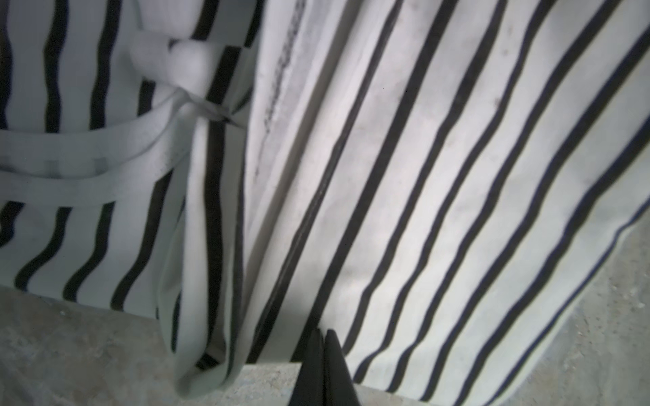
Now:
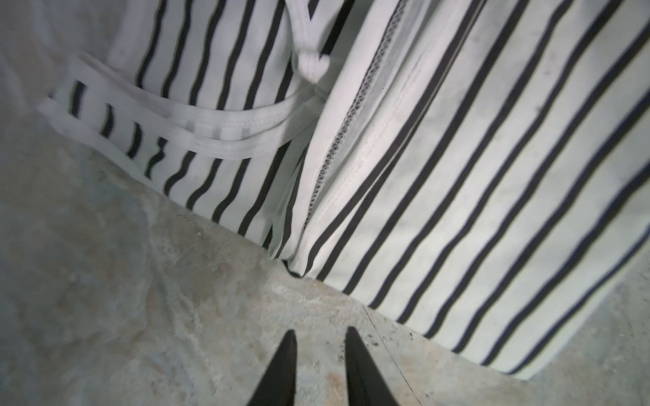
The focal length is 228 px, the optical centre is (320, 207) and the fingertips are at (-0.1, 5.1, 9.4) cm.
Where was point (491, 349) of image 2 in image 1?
[461, 390]
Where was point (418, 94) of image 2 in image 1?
[351, 97]
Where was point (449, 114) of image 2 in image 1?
[387, 117]
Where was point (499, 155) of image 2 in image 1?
[453, 165]
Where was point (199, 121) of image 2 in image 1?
[19, 154]
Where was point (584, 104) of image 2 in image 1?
[543, 92]
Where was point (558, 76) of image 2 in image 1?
[516, 57]
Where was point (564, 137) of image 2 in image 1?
[523, 134]
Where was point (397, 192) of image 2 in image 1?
[334, 230]
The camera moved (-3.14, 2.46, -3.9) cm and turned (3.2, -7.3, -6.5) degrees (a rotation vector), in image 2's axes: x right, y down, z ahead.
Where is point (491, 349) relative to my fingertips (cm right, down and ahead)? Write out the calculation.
In image 1: (461, 390)
Lens distortion: small
Without the rotation = (461, 390) rotated by (-3.2, 7.3, 6.5) degrees = (487, 449)
Disparity in y = 449 − 349 = 100 px
Pixels from centre = 449 − 207 = 242 px
Depth = (focal length × move down − pixels from centre × move ahead) / disparity = (228 × 2.46 − 242 × (-3.9)) / 100 = (560.88 − (-943.8)) / 100 = 1504.68 / 100 = 15.0 cm
Right of the camera ≈ 11.3 cm
Down from the camera ≈ 8.7 cm
From the fingertips = (right, down, depth) − fingertips = (11.3, 8.7, 15.0) − (-0.1, 5.1, 9.4) = (11.4, 3.6, 5.6) cm
Between the fingers? no
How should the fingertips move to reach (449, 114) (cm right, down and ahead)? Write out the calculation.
In image 1: (387, 117)
Lens distortion: small
Without the rotation = (387, 117) rotated by (-3.2, 7.3, 6.5) degrees = (428, 137)
Disparity in y = 137 − 114 = 23 px
Pixels from centre = 137 − 207 = -70 px
Depth = (focal length × move down − pixels from centre × move ahead) / disparity = (228 × 2.46 − (-70) × (-3.9)) / 23 = (560.88 − 273) / 23 = 287.88 / 23 = 12.5 cm
Right of the camera ≈ 7.1 cm
Down from the camera ≈ -4.8 cm
From the fingertips = (right, down, depth) − fingertips = (7.1, -4.8, 12.5) − (-0.1, 5.1, 9.4) = (7.2, -9.9, 3.1) cm
Between the fingers? no
